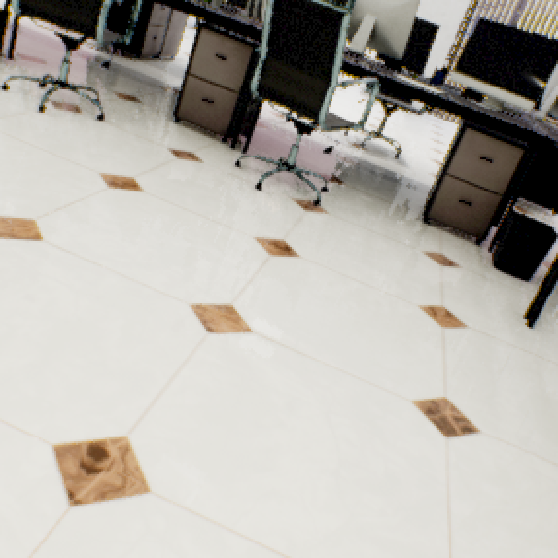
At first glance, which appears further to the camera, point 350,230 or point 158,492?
point 350,230

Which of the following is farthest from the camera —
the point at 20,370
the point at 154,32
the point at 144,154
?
the point at 154,32

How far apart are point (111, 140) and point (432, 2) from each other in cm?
702

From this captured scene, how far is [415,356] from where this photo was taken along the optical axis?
220 cm

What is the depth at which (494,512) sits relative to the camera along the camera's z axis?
5.26 ft

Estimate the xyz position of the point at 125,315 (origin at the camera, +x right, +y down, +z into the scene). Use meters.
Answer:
(-0.44, 0.10, 1.82)

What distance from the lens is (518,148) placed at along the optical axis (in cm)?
350

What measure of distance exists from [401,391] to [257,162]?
2.18m

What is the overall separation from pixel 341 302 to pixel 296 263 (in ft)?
0.97

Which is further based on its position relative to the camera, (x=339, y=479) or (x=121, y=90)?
(x=121, y=90)

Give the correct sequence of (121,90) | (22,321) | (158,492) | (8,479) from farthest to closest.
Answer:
1. (121,90)
2. (22,321)
3. (158,492)
4. (8,479)

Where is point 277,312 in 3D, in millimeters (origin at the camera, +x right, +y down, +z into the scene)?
(-6, 104, 2151)

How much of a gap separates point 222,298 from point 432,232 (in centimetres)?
197

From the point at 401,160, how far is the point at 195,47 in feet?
7.84

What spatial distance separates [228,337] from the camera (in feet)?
6.25

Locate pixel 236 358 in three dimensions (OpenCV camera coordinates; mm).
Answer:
(-122, 220, 1818)

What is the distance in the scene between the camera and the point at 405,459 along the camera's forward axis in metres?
1.67

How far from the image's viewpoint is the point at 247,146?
3837mm

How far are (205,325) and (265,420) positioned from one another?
0.42 metres

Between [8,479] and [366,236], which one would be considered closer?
[8,479]

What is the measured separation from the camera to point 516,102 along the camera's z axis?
12.3 feet

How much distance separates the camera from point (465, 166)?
3606mm

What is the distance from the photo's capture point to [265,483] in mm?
1426
